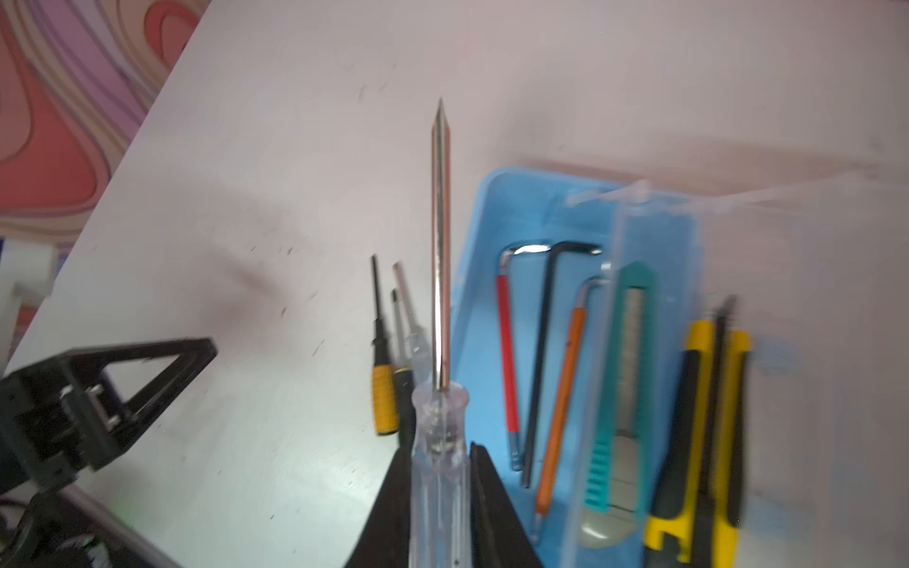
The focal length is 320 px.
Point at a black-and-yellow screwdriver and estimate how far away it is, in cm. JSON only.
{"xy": [383, 387], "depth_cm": 28.4}
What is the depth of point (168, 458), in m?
0.328
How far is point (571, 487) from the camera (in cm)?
25.6
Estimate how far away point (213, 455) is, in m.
0.320
